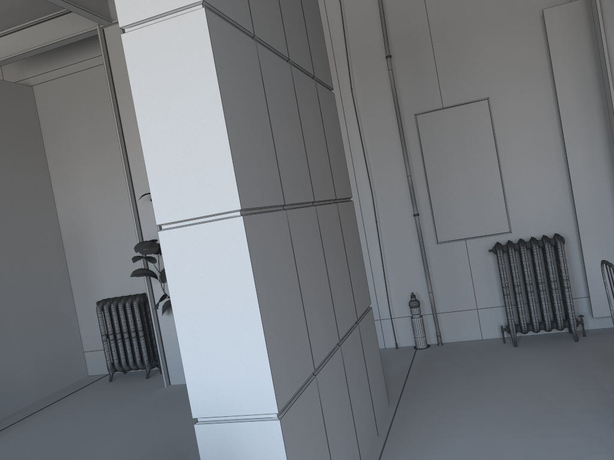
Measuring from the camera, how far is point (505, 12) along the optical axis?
199 inches

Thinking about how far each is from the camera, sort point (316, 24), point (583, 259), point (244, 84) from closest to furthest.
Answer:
point (244, 84)
point (316, 24)
point (583, 259)

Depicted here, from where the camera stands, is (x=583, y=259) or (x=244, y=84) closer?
(x=244, y=84)

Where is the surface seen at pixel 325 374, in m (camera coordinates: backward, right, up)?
(-2.73, 0.10, -0.74)

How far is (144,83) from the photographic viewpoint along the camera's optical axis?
216cm

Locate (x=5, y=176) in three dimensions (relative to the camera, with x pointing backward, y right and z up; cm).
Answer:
(-611, -347, 61)

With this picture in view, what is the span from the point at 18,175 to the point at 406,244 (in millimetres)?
4585

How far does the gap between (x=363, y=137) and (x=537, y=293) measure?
7.61ft

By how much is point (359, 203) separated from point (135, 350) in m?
3.11

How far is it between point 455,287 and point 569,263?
3.54ft

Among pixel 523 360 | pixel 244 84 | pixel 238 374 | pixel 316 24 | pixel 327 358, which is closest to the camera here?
pixel 238 374

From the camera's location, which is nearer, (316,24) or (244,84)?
(244,84)

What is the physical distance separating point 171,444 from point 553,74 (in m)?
4.53

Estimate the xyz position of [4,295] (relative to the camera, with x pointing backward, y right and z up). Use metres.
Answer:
(-5.85, -3.33, -0.72)

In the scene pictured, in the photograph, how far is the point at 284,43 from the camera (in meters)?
2.98

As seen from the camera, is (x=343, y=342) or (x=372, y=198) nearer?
(x=343, y=342)

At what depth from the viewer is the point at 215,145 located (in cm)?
209

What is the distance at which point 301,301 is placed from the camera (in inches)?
101

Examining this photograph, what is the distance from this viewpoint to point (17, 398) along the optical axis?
228 inches

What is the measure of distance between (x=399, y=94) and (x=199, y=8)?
11.9ft

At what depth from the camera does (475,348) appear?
16.8ft

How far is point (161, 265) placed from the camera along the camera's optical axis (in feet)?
18.5

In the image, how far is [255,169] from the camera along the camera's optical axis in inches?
89.8
